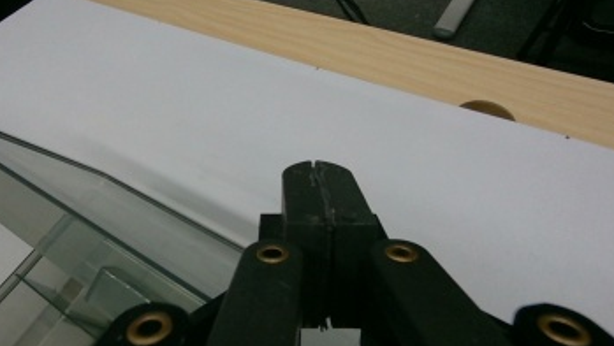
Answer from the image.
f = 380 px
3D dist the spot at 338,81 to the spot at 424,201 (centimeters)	13.3
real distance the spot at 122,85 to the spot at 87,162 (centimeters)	9.2
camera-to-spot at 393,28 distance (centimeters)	136.1
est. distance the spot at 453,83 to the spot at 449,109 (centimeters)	6.1
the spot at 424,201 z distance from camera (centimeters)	26.7
